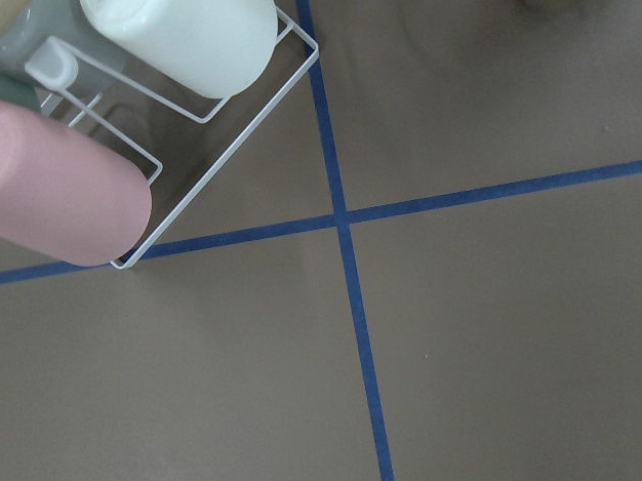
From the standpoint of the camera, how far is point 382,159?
36.4 centimetres

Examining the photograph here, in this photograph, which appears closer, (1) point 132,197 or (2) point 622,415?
(1) point 132,197

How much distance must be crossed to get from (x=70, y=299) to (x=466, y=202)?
317 millimetres

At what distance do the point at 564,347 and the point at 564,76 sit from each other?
8.00 inches

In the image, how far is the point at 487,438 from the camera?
36.3cm

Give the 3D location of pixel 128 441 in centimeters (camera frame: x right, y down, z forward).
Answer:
(-15.1, 15.8, 37.4)

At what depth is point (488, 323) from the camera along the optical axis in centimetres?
36.2

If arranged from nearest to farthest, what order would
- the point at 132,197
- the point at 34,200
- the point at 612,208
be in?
the point at 34,200 → the point at 132,197 → the point at 612,208

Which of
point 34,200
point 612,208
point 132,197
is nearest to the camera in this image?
point 34,200

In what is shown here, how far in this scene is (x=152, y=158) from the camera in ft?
1.13

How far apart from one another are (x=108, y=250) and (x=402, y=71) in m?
0.24

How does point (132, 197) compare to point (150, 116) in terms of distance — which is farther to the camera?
point (150, 116)

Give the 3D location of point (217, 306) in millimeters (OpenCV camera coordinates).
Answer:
(-80, 51, 370)

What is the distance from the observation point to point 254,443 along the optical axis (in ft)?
1.21

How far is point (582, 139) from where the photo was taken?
1.171 feet

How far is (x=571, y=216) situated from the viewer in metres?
0.36

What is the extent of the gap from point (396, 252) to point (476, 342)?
91 mm

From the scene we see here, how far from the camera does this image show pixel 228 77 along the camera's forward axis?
0.879 ft

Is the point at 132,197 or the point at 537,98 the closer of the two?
the point at 132,197

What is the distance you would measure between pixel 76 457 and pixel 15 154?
0.27 meters

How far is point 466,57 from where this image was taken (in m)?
0.36

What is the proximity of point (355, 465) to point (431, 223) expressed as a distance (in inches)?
7.68

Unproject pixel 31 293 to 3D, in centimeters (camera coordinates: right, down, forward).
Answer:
(-22.9, 4.2, 37.5)
